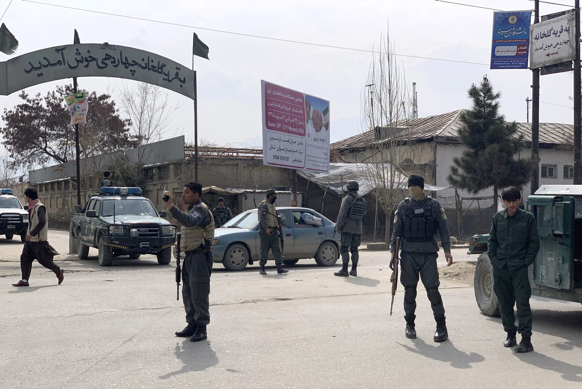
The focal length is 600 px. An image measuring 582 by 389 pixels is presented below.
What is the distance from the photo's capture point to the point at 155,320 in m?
7.28

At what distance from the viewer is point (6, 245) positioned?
69.4 ft

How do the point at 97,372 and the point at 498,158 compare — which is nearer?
the point at 97,372

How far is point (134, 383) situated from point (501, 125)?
1970 centimetres

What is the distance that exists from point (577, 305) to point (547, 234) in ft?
9.03

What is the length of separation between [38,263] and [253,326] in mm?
10236

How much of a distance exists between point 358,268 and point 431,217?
7318 mm

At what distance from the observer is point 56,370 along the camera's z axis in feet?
16.5

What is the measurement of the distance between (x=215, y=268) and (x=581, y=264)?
8632mm

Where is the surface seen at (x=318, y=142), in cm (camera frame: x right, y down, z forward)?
(116, -215, 2486)

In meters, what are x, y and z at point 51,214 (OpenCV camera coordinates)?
(-17.09, 1.45, 42.66)

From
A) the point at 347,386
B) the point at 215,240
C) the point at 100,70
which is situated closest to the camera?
the point at 347,386

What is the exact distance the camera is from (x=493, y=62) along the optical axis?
59.6ft

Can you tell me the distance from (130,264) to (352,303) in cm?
810

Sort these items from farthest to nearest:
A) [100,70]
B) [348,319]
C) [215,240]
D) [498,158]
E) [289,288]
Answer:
[498,158]
[100,70]
[215,240]
[289,288]
[348,319]

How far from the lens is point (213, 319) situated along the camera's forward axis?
24.2ft

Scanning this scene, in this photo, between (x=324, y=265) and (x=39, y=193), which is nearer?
(x=324, y=265)

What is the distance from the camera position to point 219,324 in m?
7.12

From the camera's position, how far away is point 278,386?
468cm

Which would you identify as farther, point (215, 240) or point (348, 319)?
point (215, 240)

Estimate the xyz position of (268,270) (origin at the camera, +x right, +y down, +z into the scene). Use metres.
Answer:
(-0.50, 1.70, 13.42)

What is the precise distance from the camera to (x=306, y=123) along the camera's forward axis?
24141 mm

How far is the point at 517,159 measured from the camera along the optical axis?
2216cm
